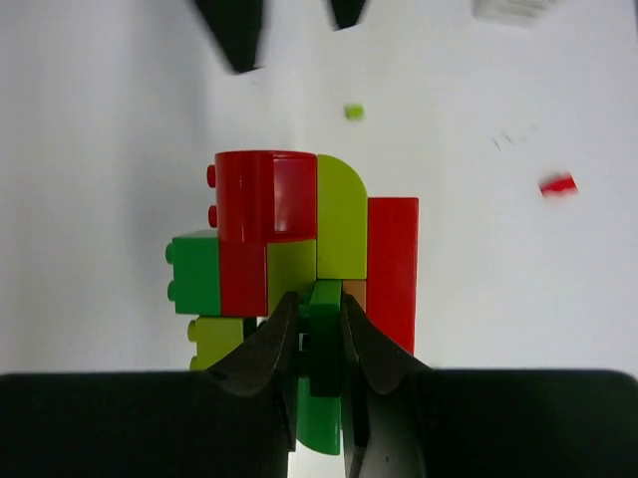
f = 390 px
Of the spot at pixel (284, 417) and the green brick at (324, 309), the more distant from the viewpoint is the green brick at (324, 309).
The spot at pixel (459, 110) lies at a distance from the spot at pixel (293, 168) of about 33.2 cm.
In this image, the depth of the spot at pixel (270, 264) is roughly 14.6 cm.
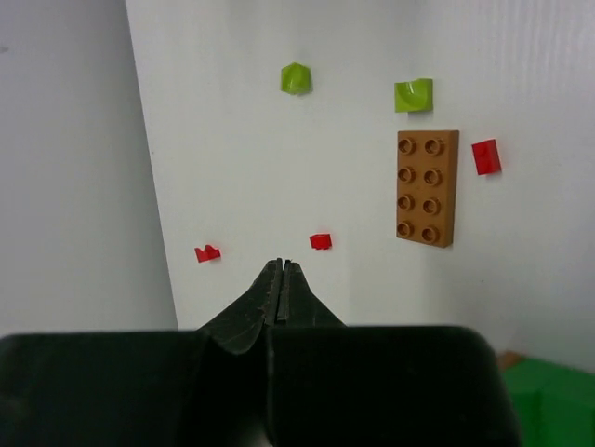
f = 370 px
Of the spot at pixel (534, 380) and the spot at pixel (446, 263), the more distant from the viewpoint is the spot at pixel (446, 263).
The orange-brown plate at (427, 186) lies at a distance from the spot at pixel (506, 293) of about 6.8 cm.
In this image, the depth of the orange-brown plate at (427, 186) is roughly 19.8 cm.
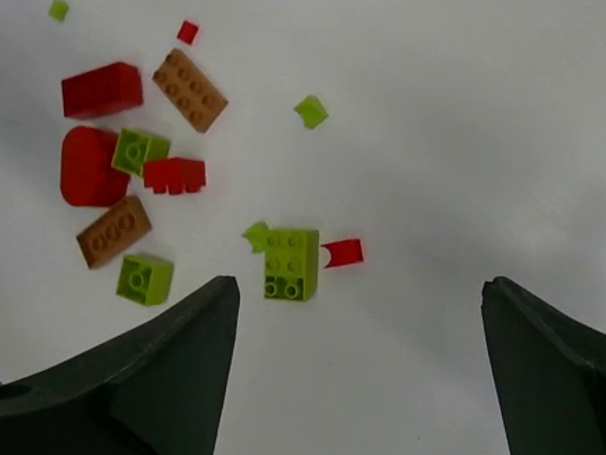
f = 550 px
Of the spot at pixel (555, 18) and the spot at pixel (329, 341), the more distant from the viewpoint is the spot at pixel (329, 341).
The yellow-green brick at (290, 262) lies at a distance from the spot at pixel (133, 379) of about 27.7 cm.
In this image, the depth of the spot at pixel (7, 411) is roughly 6.8 cm.
